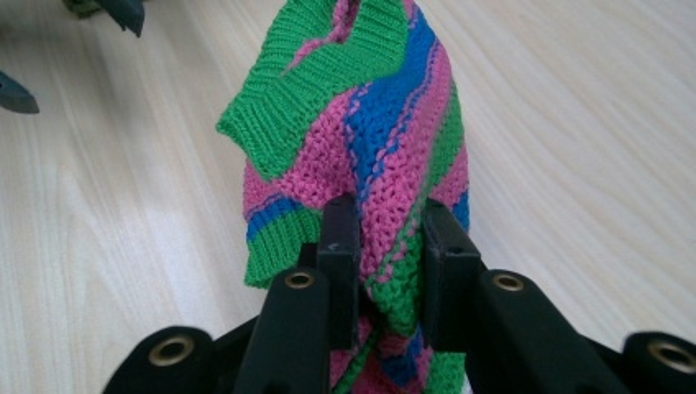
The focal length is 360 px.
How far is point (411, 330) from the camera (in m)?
0.085
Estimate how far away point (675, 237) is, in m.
0.214
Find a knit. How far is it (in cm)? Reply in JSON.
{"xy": [342, 119], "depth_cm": 9.5}
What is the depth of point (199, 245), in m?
0.206
